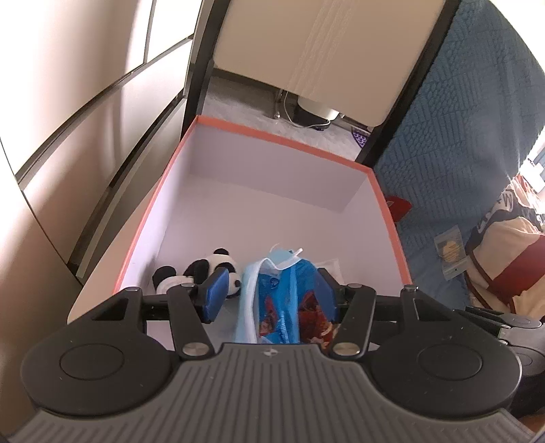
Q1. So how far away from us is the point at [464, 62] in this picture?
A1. 10.2 inches.

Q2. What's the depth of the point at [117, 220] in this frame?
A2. Approximately 19.9 inches.

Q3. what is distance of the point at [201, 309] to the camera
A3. 3.8 inches, roughly.

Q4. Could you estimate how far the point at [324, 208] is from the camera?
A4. Its depth is about 18.8 inches.

